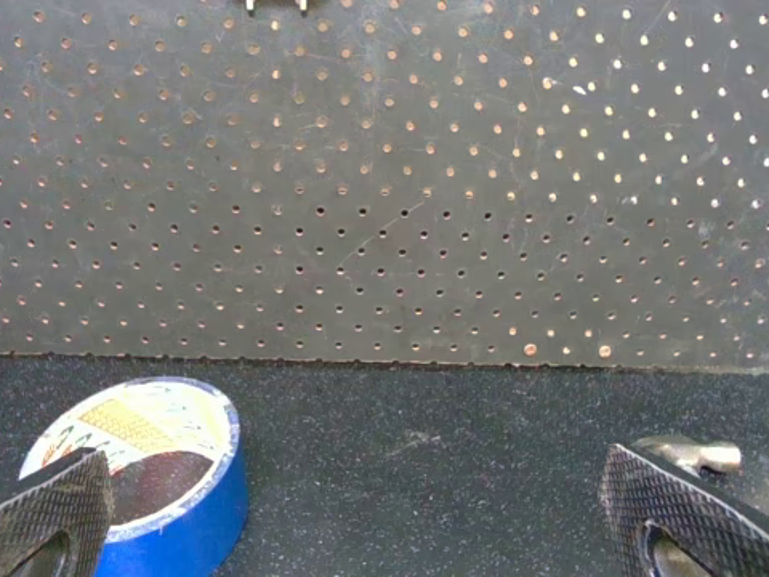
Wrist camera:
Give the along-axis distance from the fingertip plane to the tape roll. 0.135 m
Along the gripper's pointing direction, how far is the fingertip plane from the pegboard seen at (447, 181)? 0.233 m
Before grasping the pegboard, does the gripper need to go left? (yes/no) no
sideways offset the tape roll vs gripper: left 0.107 m
